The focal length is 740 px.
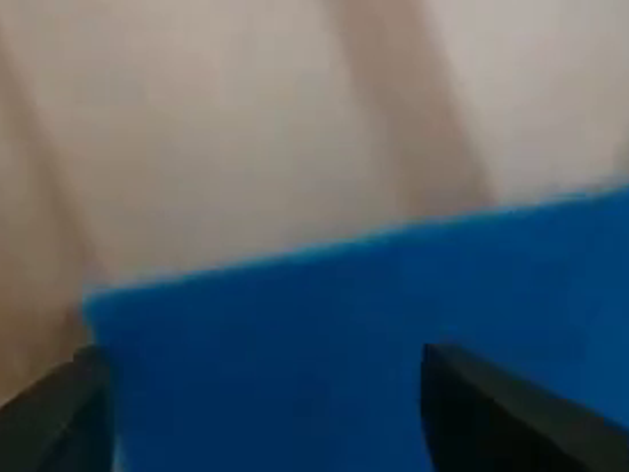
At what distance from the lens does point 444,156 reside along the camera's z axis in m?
0.150

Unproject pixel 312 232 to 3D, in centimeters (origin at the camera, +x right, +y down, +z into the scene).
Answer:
(-0.1, -0.1, 13.9)

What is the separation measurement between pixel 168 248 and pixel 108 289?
0.042ft

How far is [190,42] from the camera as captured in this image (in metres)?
0.130

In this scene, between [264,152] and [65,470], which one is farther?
[264,152]

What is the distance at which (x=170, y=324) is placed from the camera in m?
0.119

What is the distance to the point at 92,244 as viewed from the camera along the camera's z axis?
0.406 feet

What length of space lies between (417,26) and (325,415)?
7.5cm

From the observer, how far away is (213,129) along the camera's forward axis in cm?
13.2

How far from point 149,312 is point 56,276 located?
1.9cm

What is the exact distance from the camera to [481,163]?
0.501 feet

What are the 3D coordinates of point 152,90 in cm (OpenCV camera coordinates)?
(-2.9, -2.5, 12.8)

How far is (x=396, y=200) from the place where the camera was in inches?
5.73

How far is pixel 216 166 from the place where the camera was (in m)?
0.132

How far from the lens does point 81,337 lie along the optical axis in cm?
12.3

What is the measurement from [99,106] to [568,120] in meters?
0.095

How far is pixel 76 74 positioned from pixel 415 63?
0.210 ft

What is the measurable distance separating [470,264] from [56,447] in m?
0.089

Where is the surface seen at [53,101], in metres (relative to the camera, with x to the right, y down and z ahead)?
(-0.044, -0.023, 0.121)
